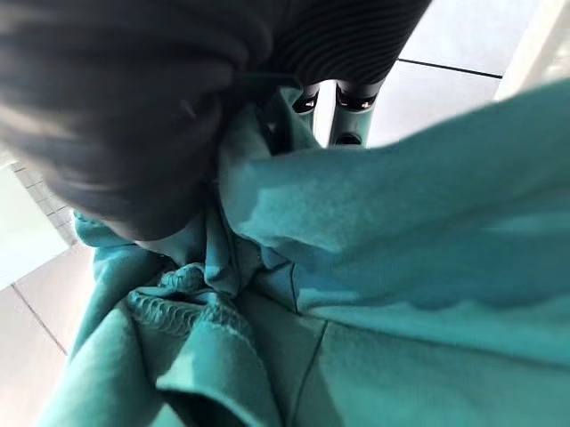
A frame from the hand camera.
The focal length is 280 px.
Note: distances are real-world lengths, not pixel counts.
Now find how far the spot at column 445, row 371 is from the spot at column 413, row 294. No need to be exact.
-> 2 cm
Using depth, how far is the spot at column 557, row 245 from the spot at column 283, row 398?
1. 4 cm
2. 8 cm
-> 2.
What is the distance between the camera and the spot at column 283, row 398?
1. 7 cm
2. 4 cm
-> 1.
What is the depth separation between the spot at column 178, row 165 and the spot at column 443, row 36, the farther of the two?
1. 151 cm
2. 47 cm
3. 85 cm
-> 2.
